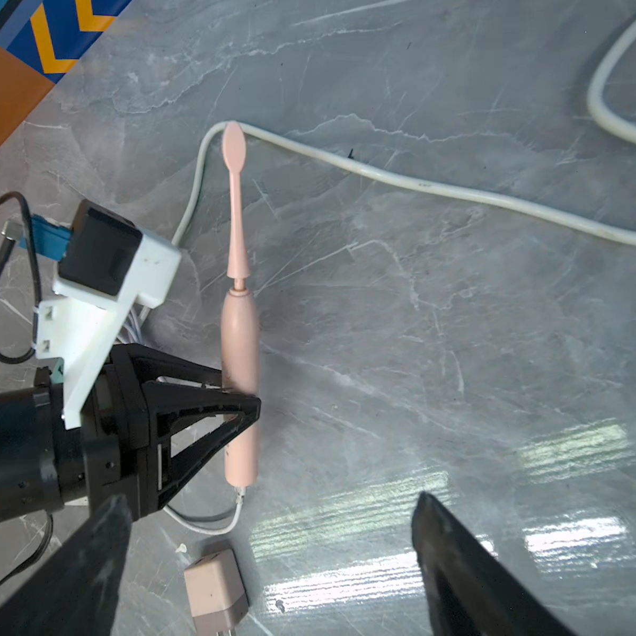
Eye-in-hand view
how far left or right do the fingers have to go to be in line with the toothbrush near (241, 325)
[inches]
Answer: 0.8 in to the left
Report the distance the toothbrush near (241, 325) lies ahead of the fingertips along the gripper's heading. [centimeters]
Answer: Approx. 13.1 cm
